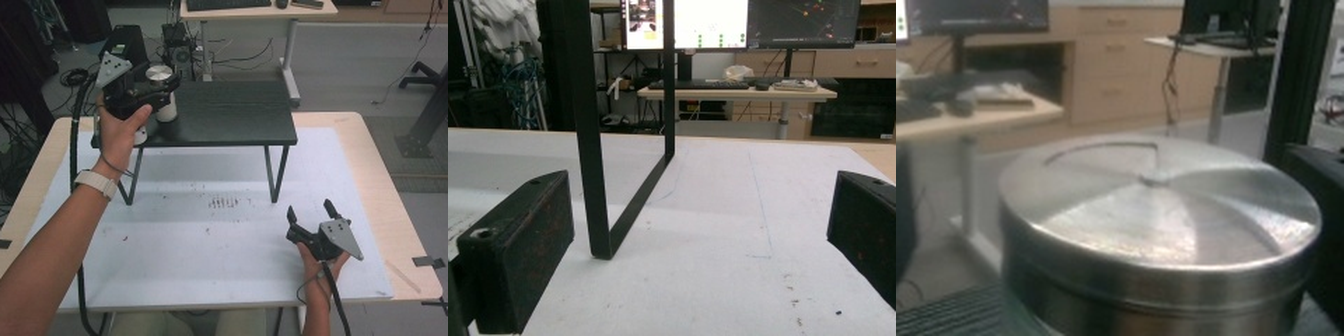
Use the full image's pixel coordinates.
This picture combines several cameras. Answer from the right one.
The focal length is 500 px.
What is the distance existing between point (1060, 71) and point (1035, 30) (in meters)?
1.201

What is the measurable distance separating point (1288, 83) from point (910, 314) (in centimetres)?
111.8

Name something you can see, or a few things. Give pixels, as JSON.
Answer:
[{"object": "jar", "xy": [1158, 239]}]

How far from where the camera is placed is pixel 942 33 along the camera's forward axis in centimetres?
140.9

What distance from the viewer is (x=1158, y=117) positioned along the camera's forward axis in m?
3.280

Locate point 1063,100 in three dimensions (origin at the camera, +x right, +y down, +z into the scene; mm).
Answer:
(-332, -388, 2825)

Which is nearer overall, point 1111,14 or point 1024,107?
point 1024,107

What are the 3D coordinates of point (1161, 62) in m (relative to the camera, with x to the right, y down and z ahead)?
(0.246, -0.665, 3.137)

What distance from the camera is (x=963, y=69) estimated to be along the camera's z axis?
1.615 meters

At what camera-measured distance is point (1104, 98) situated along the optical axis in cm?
298.0

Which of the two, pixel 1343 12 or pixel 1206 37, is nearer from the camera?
pixel 1343 12

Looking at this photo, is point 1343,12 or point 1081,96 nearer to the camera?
point 1343,12

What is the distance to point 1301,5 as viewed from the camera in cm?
128.6

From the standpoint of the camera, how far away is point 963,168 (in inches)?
61.99

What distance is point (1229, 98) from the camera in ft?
11.548

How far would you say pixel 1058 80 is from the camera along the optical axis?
2773 mm

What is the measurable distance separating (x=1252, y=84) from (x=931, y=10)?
2637mm

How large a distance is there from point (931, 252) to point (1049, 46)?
1.388 metres
